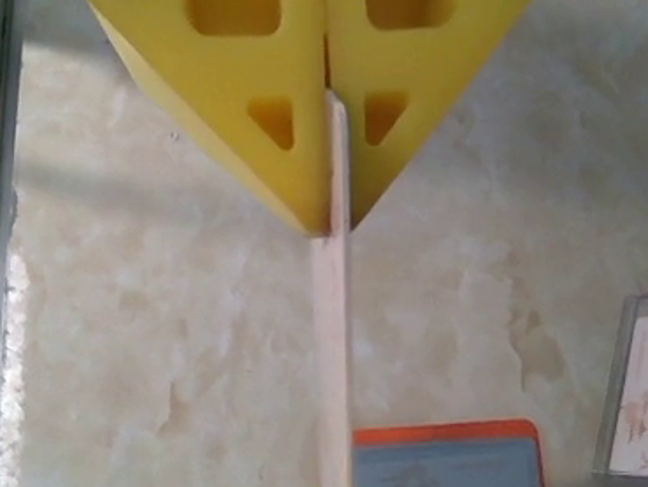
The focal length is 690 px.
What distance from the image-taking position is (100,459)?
1.080ft

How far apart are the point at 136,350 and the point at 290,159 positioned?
0.295 meters

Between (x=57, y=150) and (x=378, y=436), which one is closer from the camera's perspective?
(x=378, y=436)

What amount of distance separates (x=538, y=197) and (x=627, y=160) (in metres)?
0.067

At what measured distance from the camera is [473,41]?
7.8 cm

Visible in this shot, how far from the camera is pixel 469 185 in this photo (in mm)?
406

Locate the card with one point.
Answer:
[332, 347]

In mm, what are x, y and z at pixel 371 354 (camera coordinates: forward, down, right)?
(361, 58, 25)

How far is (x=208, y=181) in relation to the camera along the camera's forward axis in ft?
1.287

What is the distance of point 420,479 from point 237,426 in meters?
0.093

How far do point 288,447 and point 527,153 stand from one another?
0.735ft

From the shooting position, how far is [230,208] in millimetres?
387

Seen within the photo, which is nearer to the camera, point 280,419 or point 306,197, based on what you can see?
point 306,197

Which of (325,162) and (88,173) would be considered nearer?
(325,162)

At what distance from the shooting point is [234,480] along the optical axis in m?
0.331

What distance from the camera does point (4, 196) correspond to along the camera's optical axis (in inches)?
14.92

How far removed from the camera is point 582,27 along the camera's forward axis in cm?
46.2

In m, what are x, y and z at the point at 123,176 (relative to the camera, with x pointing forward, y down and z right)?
(0.389, -0.037, -0.111)
